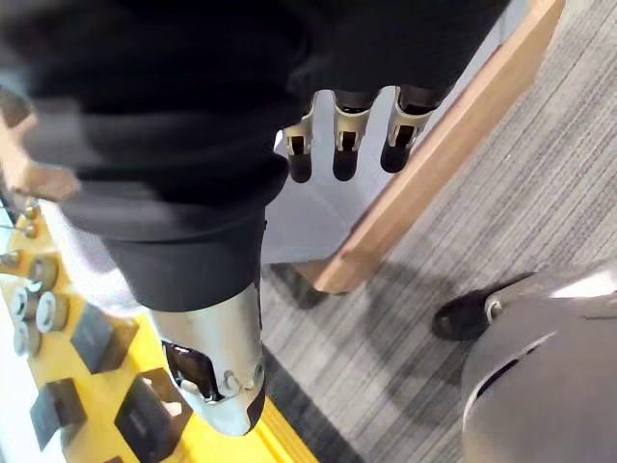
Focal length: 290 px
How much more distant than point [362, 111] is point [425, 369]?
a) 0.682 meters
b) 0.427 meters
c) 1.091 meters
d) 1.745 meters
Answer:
b) 0.427 meters
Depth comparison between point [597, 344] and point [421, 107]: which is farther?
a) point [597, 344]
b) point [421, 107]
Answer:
a) point [597, 344]
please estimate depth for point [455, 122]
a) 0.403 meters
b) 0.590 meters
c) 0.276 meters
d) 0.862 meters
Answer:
a) 0.403 meters
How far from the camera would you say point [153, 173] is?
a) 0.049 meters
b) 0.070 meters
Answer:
a) 0.049 meters
